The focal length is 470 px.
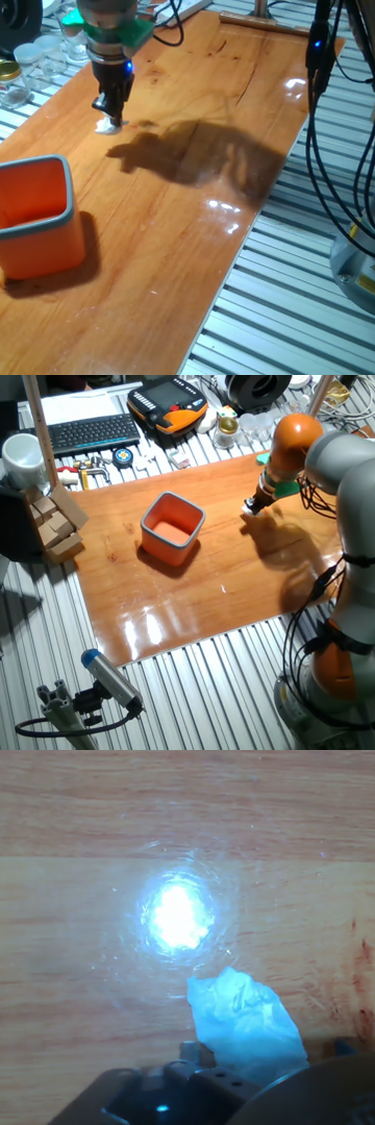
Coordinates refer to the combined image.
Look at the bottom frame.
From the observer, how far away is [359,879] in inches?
9.48

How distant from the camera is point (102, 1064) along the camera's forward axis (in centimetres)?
23.4

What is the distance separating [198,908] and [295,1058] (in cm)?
8.6

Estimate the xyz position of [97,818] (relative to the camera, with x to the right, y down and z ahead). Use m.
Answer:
(-0.047, -0.062, 0.245)

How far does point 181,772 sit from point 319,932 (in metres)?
0.109

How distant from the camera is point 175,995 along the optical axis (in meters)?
0.236

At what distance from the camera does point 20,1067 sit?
0.234 metres

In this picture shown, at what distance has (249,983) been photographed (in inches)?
9.16

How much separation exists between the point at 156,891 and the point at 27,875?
67mm

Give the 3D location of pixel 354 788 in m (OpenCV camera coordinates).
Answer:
(0.086, -0.077, 0.245)

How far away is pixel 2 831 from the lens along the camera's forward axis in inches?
9.62

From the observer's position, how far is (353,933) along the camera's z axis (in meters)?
0.239

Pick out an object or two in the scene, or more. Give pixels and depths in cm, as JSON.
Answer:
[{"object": "garbage", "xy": [246, 1023], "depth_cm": 22.0}]

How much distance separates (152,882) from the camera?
24.1 centimetres

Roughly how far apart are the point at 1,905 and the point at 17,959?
29 millimetres
